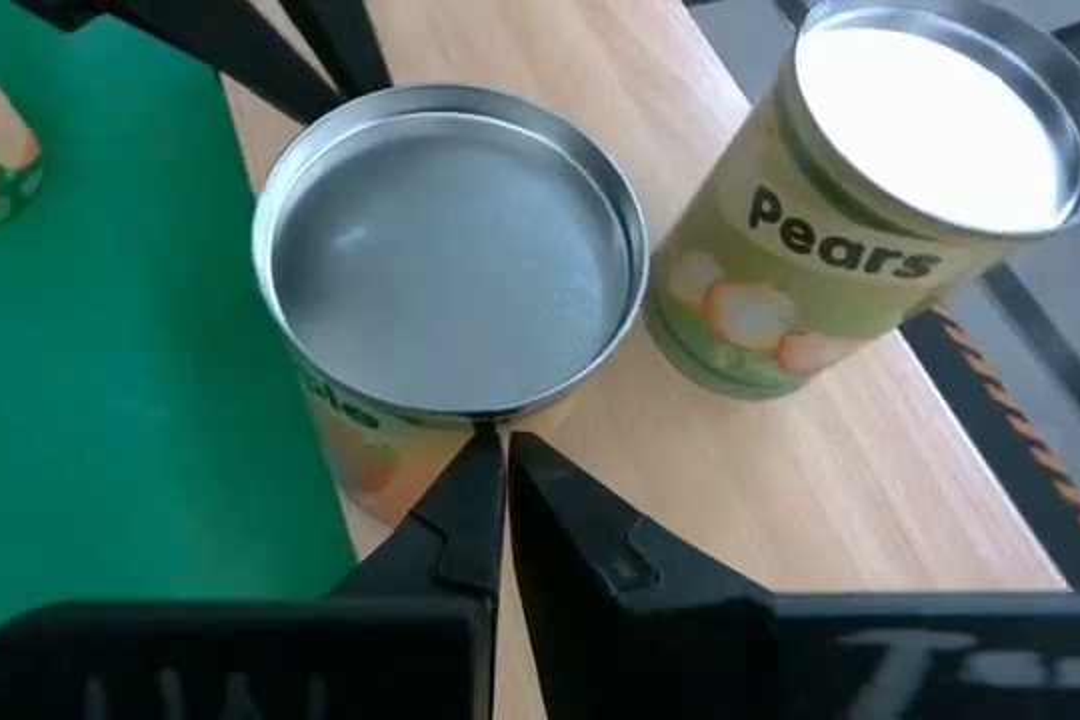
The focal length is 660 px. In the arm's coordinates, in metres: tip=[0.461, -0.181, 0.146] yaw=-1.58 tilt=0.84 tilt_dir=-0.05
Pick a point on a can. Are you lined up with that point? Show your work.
Can: pixel (909, 161)
Going straight down, the gripper lands at: (470, 587)
Error right in the image ≈ 0.079 m
Error up in the image ≈ 0.060 m
Image right, in the arm's axes = (cos(yaw), sin(yaw)) = (cos(-1.58), sin(-1.58)) = (-0.009, -1.000)
Image up, in the arm's axes = (-sin(yaw), cos(yaw)) = (1.000, -0.009)
Move = error right * image right + error up * image up = 0.079 * (-0.009, -1.000) + 0.060 * (1.000, -0.009) = (0.059, -0.080) m
Target = tip + move = (0.461, -0.181) + (0.059, -0.080) = (0.520, -0.261) m
Distance to move = sqrt(0.059^2 + (-0.080)^2) = 0.099 m
Lined up (within 0.02 m)? 0.099 >= 0.02, so no
